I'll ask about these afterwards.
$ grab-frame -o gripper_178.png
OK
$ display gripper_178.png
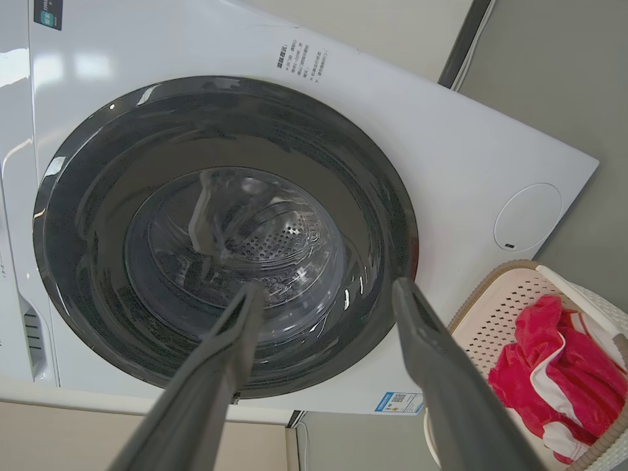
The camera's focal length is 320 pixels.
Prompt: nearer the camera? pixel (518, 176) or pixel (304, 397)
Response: Pixel (518, 176)

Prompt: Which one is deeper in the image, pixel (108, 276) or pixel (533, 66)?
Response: Pixel (533, 66)

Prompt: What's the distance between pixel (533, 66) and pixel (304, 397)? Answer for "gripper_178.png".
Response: Approximately 87.3 centimeters

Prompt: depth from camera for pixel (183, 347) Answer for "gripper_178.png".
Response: Approximately 51.7 centimeters

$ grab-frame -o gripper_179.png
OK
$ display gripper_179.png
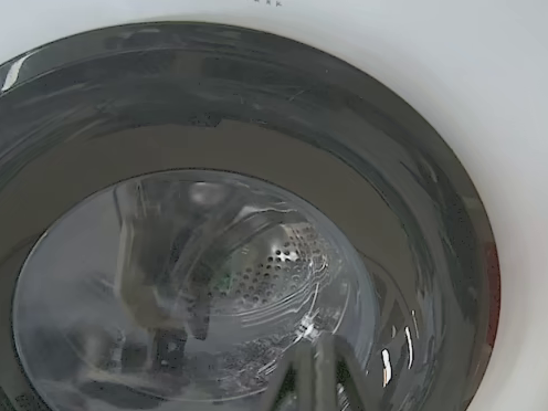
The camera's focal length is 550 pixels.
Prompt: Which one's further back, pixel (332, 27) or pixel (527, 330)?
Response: Pixel (527, 330)

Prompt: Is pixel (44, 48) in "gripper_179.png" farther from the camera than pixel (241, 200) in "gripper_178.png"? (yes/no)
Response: No

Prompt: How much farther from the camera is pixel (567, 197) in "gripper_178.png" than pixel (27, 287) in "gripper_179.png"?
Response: 7.1 centimeters

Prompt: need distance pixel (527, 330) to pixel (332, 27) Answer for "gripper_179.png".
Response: Approximately 34.5 centimeters

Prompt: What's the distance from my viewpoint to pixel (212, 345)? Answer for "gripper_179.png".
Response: Approximately 51.6 centimeters

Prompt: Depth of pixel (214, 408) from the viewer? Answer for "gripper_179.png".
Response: Approximately 53.7 centimeters

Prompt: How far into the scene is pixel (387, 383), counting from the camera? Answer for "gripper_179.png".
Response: Approximately 48.6 centimeters

